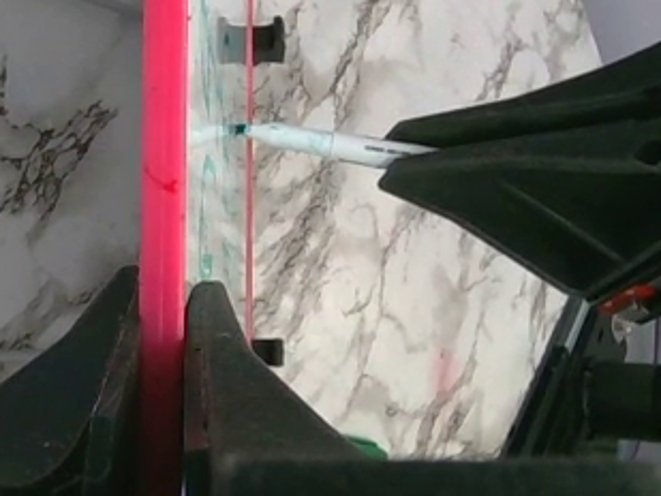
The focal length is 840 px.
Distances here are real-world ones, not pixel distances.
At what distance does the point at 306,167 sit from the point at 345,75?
0.232ft

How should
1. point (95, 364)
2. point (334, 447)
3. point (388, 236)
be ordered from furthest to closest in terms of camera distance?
point (388, 236) → point (95, 364) → point (334, 447)

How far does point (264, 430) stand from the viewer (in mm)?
83

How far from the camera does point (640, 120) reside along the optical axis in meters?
0.27

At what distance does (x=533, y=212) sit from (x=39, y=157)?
0.19m

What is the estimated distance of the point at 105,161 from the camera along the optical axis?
0.35 metres

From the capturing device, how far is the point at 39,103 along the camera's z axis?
0.32m

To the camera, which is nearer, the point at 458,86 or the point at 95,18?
the point at 95,18

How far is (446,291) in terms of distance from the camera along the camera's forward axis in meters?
0.58

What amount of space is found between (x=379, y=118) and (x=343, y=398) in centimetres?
17.1

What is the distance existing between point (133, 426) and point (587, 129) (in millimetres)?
197

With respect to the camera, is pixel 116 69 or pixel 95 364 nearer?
pixel 95 364

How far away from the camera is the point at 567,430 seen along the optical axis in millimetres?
709

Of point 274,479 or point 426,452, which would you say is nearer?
point 274,479

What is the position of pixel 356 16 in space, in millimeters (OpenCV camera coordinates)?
(15, -141, 510)

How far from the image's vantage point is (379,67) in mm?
527

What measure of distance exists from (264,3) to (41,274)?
0.20 meters

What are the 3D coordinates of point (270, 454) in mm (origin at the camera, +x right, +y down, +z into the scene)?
(-5, 18, 75)

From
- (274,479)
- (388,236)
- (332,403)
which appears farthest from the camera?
(388,236)

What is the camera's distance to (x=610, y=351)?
2.611 feet

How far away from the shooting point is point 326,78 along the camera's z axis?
1.583 feet

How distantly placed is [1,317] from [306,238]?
19.5 cm

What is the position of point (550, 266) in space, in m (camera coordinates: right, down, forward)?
(0.072, 0.006, 0.294)
